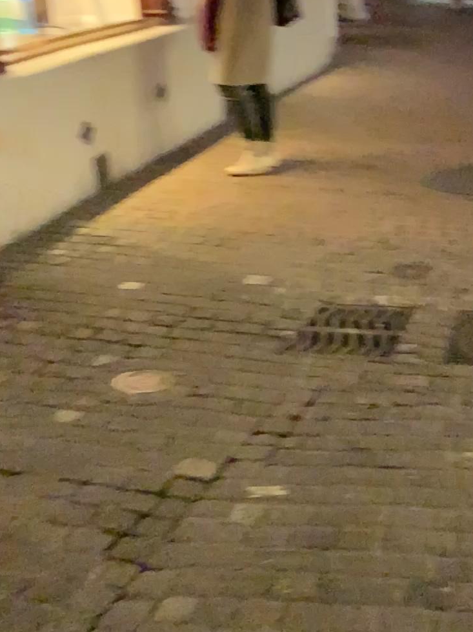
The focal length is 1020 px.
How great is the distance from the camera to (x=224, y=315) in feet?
12.5

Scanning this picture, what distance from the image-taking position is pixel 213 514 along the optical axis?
249 cm

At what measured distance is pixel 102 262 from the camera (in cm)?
443

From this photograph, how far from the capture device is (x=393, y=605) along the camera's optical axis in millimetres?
2058

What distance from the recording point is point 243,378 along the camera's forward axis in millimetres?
3263

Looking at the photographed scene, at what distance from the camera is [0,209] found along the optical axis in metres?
4.49

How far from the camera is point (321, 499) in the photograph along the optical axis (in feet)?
8.23

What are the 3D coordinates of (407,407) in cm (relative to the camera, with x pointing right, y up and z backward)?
(51, -27, -298)

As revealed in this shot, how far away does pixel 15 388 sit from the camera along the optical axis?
3246 mm

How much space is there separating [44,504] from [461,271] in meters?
2.25

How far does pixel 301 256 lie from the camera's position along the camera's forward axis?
440 cm

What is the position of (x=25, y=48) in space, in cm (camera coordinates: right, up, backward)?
(-97, 122, -487)

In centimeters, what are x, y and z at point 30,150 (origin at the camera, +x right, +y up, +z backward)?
(-92, 73, -471)
